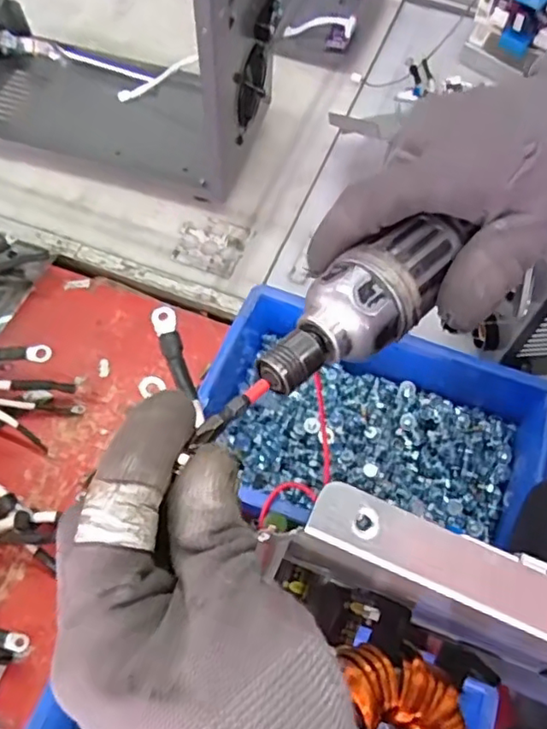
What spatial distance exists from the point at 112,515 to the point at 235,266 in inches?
20.56

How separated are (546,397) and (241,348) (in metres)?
0.296

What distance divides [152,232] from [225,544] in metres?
0.568

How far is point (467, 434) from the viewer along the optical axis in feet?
1.849

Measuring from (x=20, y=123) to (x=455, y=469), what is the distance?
68.4 centimetres

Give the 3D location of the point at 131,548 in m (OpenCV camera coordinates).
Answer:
(-0.041, 0.053, 0.177)

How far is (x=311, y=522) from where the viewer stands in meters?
0.149

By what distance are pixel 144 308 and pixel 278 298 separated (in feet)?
0.567

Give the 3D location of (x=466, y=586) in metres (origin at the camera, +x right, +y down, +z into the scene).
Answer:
(0.049, 0.056, 0.146)

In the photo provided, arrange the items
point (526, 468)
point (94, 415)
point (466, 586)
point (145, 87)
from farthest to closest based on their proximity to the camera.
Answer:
point (145, 87) > point (94, 415) > point (526, 468) > point (466, 586)

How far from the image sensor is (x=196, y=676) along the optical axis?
155 mm

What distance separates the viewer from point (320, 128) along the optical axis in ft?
2.591

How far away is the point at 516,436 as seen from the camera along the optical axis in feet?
1.867

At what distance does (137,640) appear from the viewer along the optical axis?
16.5 centimetres

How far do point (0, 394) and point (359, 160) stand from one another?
50.8cm

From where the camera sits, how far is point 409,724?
0.818ft

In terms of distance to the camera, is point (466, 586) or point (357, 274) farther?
point (357, 274)

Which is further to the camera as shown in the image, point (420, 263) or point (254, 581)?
point (420, 263)

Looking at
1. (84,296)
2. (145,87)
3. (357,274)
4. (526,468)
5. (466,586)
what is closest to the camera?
(466,586)

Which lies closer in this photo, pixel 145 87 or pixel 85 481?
pixel 85 481

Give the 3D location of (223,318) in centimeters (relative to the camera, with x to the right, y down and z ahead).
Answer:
(-5.3, -5.1, 65.3)

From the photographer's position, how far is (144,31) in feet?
2.936

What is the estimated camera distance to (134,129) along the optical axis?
2.578ft
